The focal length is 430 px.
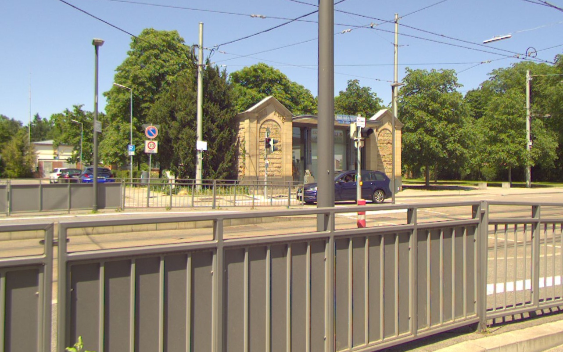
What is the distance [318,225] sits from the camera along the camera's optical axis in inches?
443

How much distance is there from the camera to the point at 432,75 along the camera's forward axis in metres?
34.1

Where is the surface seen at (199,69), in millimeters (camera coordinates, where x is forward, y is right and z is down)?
(24916, -4752, -5970)

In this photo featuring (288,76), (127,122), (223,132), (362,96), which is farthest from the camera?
(288,76)

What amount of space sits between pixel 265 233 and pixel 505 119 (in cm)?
3769

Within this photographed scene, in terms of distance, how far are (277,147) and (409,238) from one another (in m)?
16.4

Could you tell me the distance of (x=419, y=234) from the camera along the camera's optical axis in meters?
9.63

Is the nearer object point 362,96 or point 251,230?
point 251,230

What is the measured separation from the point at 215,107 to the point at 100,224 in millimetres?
14645

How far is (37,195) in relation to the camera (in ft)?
37.7

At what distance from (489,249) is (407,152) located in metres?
25.3

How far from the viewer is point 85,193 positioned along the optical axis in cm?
1212

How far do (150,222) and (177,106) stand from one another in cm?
1507

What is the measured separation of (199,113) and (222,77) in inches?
106

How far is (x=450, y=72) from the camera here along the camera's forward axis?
3522 cm

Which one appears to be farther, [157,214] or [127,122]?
[127,122]

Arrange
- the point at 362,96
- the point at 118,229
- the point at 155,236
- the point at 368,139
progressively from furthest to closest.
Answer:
the point at 362,96, the point at 368,139, the point at 118,229, the point at 155,236

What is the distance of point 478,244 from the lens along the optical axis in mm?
8568

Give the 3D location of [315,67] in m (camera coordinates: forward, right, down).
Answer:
(2.62, 0.20, -0.64)

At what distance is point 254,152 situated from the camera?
2407cm

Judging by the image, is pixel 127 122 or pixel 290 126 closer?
pixel 290 126

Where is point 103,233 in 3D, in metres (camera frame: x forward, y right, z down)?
(9.35, -3.86, 1.20)

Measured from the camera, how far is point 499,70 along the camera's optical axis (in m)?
51.0
